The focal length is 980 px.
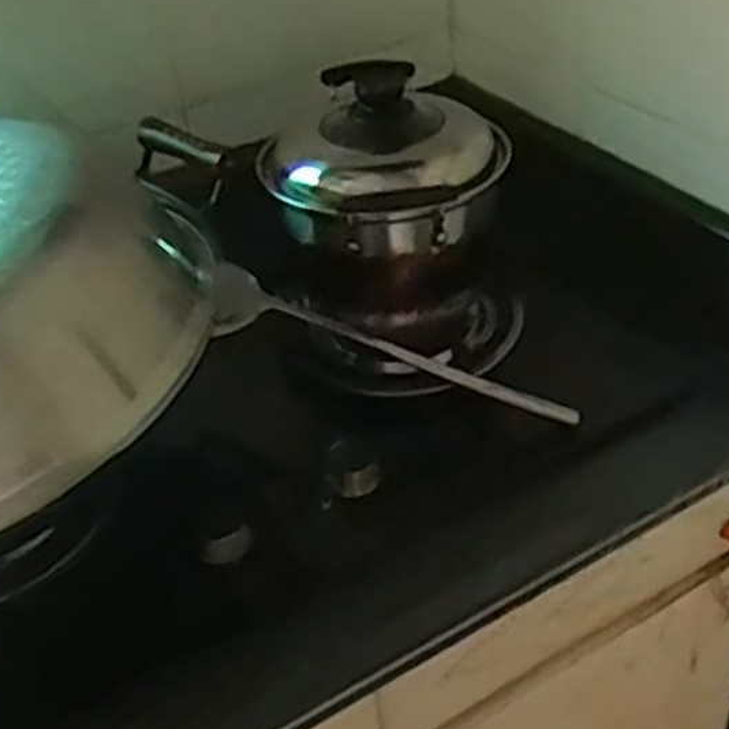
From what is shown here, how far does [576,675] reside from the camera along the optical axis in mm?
869

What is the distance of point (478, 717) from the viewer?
82.3 cm

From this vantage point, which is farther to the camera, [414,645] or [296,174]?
[296,174]

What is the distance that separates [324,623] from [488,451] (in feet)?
0.62

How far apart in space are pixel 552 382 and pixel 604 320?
7.2 centimetres

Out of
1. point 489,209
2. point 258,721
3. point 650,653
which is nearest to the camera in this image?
point 258,721

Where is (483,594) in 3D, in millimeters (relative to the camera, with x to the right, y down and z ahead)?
(86, 166, 708)

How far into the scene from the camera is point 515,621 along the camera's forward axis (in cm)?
76.8

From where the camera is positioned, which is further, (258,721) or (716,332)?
(716,332)

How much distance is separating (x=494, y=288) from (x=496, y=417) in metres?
0.13

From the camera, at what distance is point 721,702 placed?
106.0 cm

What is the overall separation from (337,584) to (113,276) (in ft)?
0.90

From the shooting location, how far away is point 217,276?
0.69m

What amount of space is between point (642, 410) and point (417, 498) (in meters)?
0.20

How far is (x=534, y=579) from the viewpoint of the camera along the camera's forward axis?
717 millimetres

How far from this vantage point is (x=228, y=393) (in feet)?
2.65

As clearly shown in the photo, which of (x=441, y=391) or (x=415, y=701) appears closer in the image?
(x=415, y=701)

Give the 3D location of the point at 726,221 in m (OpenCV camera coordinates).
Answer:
(0.303, -0.119, 0.812)

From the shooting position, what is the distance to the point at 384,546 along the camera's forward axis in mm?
735

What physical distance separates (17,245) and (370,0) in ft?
3.17

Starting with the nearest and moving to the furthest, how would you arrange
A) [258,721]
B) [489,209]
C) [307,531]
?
[258,721], [307,531], [489,209]

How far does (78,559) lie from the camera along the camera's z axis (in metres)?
0.74

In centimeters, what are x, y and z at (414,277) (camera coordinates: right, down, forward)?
(4.1, -7.1, 79.8)
